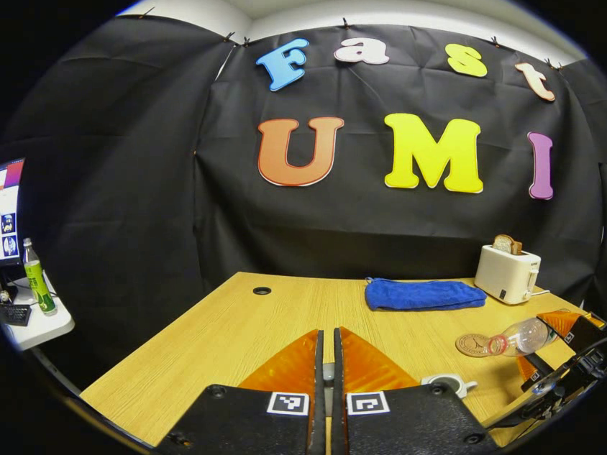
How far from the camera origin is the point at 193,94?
2.277 ft

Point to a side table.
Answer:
(42, 325)

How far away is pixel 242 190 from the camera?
2.505 ft

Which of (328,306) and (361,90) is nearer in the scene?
(328,306)

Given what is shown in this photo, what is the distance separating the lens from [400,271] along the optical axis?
690 millimetres

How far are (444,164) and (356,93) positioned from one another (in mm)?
431

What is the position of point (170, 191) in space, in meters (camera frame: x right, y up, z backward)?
(-0.458, 0.141, -0.684)

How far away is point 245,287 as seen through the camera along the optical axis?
0.638m

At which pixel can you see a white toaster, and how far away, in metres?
(506, 274), 0.446 metres

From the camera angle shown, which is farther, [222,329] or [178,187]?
[178,187]

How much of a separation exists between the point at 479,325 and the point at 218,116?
1.139 meters

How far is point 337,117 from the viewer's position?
0.720 metres

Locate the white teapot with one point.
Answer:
(449, 383)

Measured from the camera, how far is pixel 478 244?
608 mm

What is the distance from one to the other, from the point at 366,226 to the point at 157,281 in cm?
72.0

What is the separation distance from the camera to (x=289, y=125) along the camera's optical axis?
75.4 centimetres

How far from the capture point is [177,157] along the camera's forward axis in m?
0.693

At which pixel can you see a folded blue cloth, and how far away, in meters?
(423, 295), 0.524 meters

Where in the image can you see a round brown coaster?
(472, 345)

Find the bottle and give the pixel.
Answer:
[518,338]

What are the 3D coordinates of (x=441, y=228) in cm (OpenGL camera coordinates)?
(43.4, -0.2, -63.1)

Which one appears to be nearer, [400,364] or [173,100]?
[400,364]

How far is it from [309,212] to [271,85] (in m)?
0.638
